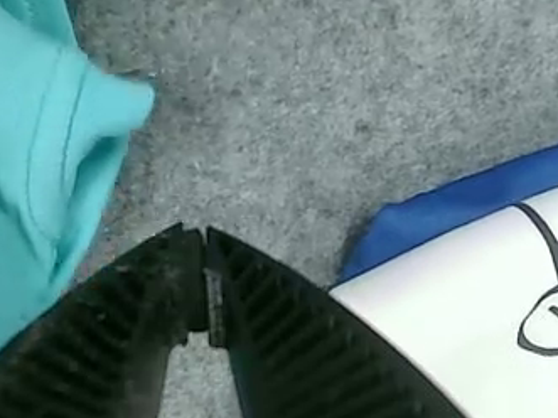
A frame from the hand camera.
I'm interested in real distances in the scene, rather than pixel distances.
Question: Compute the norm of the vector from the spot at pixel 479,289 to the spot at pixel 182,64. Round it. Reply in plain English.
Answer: Straight-line distance, the spot at pixel 479,289 to the spot at pixel 182,64: 4 in.

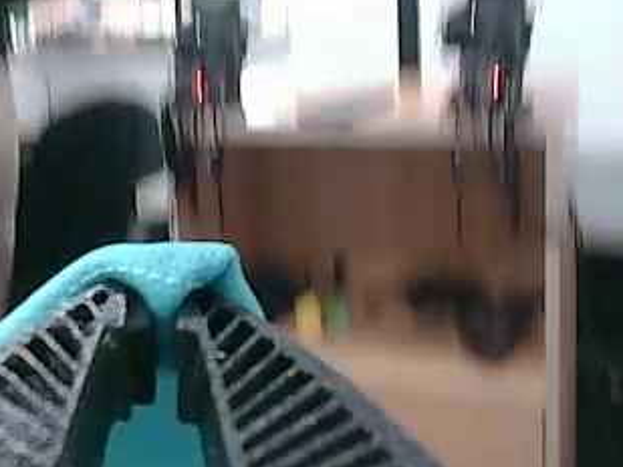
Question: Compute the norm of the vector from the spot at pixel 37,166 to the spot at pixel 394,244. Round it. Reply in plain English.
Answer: Straight-line distance, the spot at pixel 37,166 to the spot at pixel 394,244: 26 in.

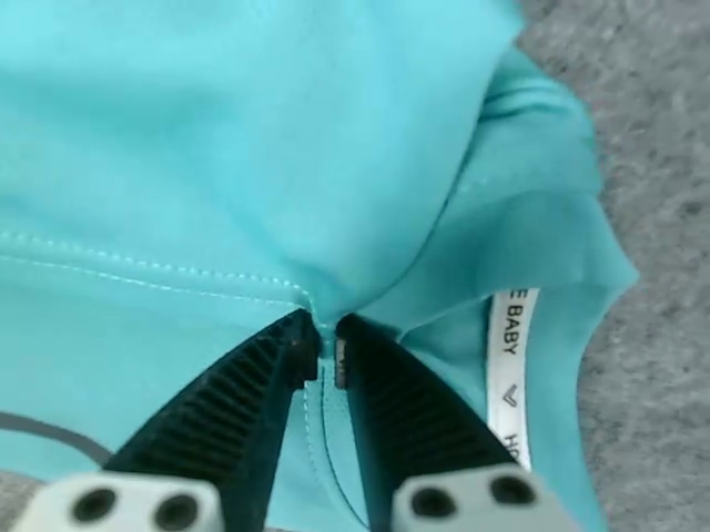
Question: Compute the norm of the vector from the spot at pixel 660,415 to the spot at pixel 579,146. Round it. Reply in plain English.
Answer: Straight-line distance, the spot at pixel 660,415 to the spot at pixel 579,146: 4 in.

